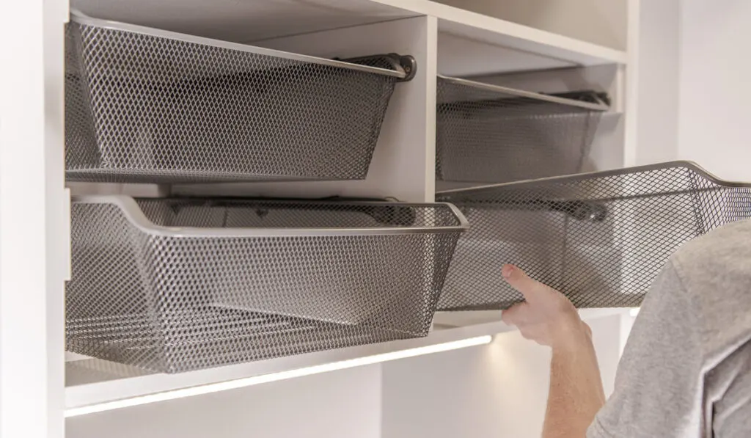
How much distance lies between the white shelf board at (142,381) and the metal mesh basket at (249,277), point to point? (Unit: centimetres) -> I get 18.0 centimetres.
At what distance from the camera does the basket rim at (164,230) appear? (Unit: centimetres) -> I'd estimate 136.3 centimetres.
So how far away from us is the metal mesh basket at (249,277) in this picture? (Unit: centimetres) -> Roughly 147.6 centimetres.
